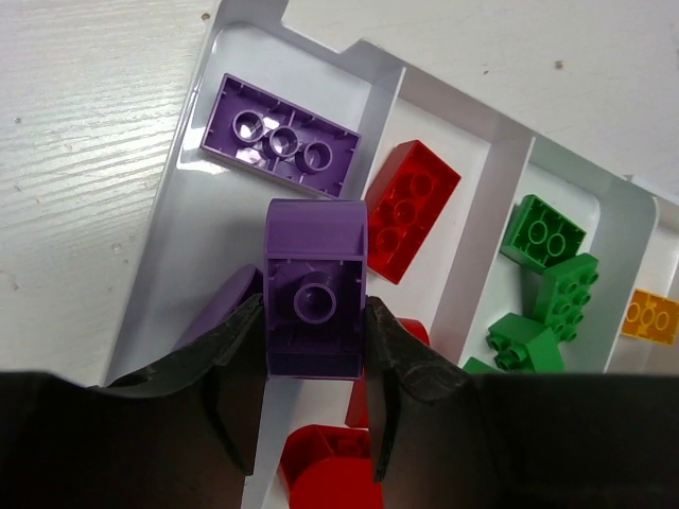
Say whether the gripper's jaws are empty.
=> No, they aren't empty.
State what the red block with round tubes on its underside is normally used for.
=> It is a toy brick used for building things by snapping it together with other bricks.
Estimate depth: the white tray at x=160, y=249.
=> 18.6 centimetres.
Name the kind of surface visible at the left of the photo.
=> A pale, wood-grained surface.
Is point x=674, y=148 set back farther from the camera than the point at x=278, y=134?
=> Yes.
